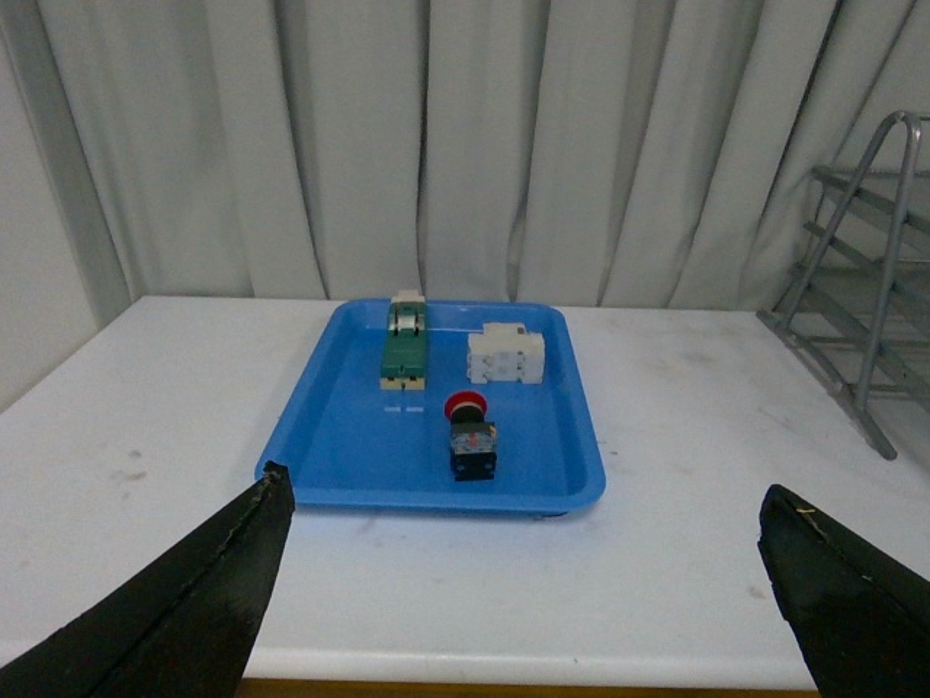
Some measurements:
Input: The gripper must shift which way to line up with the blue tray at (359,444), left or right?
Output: Left.
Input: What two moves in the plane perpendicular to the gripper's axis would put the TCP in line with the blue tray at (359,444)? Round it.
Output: 4 inches to the left, 10 inches down.
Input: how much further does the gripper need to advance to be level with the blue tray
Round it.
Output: 13 inches.
